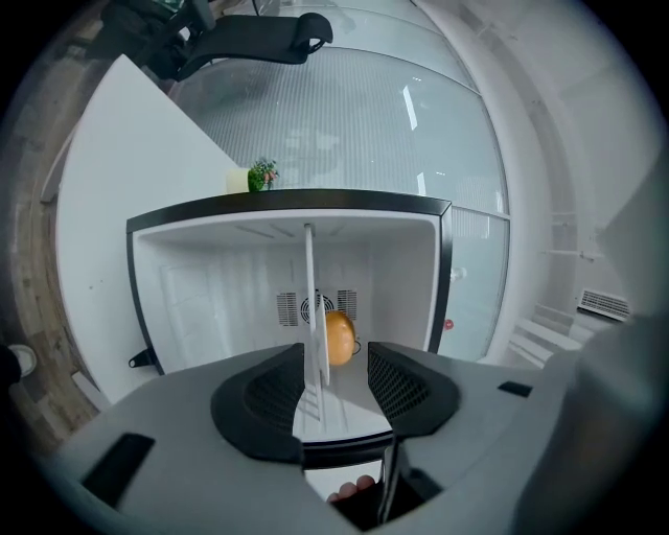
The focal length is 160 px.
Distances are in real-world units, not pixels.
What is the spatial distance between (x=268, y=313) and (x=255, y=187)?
0.40m

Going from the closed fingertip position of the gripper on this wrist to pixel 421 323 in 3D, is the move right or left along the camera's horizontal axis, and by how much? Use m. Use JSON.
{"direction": "right", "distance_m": 0.112}

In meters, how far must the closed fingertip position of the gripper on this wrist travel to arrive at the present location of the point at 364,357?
0.36

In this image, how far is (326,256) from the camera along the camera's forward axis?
0.36 meters

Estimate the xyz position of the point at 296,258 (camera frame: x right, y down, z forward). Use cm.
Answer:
(-8.8, -2.0, 34.7)

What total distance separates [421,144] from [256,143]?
2.597 ft

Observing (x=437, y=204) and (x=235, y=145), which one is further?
(x=235, y=145)

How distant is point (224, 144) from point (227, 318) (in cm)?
77.2

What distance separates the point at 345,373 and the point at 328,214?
15.62 inches

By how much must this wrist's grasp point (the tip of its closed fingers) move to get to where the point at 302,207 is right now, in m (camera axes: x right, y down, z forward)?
(-0.041, -0.113, 0.039)

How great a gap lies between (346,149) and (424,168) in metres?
0.39

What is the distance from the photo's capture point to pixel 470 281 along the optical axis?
764 millimetres

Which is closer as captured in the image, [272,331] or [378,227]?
[378,227]

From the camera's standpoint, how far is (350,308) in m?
0.39

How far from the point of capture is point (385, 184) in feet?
2.08

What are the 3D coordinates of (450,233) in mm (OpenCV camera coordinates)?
(144, -43, 171)

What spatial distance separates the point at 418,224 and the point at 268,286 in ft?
1.05

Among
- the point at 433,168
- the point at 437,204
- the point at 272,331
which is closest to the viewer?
the point at 437,204

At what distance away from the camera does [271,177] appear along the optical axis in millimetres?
470

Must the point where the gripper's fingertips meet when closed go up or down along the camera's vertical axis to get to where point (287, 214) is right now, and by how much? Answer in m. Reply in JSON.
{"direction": "up", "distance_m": 0.106}

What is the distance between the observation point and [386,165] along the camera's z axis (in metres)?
0.62

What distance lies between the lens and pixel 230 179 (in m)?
0.43

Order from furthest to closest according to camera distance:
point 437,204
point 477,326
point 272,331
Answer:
point 477,326, point 272,331, point 437,204

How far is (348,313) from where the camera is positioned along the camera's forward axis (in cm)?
39.0

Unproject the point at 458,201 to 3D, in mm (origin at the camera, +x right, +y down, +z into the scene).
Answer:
(653, -355, 679)

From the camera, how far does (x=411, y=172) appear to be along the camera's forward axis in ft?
2.09

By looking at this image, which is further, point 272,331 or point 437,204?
point 272,331
